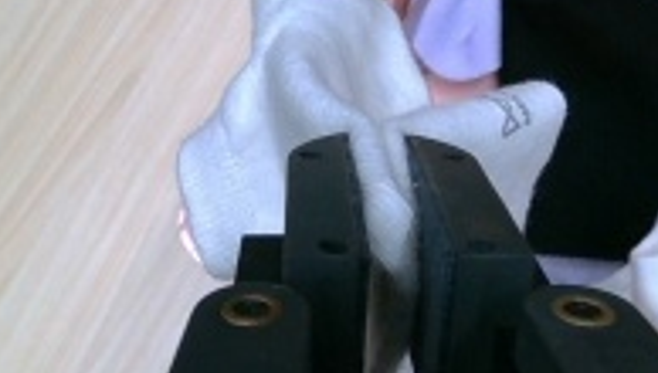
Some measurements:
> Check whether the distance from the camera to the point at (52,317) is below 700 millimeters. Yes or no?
yes
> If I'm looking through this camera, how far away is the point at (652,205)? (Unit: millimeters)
294 millimeters
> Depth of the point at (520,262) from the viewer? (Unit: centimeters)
8.2 centimeters
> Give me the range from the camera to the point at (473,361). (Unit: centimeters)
8.5 centimeters
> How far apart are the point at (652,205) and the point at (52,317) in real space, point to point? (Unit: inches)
11.1 inches
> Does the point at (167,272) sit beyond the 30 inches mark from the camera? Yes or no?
no
